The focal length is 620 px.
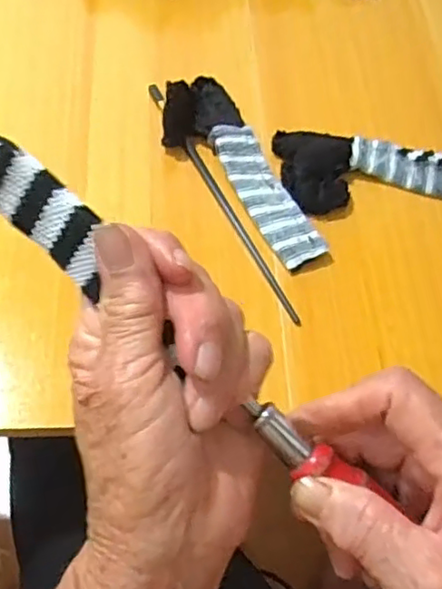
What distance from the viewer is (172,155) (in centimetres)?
49.2

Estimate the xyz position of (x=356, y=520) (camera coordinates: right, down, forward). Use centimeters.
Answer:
(4.9, 8.1, 21.5)

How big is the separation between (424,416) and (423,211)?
0.290 m

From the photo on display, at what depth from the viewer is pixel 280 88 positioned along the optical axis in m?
0.538

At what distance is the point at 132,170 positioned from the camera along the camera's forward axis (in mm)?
483

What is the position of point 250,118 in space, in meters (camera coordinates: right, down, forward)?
(0.023, -0.138, 0.510)

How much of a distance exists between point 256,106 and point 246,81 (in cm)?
3.3

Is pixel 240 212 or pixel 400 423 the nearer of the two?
pixel 400 423

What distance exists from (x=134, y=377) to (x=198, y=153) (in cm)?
31.5

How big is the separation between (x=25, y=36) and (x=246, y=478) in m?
0.464

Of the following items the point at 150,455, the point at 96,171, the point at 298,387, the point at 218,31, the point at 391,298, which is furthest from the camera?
the point at 218,31

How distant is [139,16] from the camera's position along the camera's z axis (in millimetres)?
577

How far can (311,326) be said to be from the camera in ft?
1.378

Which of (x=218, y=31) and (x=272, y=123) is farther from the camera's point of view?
(x=218, y=31)

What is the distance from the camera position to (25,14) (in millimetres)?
572

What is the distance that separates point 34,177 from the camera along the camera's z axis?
0.744 ft

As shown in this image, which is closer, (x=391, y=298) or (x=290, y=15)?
(x=391, y=298)

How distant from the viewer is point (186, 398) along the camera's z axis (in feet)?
0.712

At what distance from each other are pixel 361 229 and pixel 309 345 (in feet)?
0.346

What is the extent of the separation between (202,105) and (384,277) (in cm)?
19.7

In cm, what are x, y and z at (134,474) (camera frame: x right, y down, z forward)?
(-2.9, 5.9, 20.2)

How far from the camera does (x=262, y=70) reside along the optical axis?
0.552 metres

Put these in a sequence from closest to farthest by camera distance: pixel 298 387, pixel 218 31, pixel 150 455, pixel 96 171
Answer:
pixel 150 455, pixel 298 387, pixel 96 171, pixel 218 31
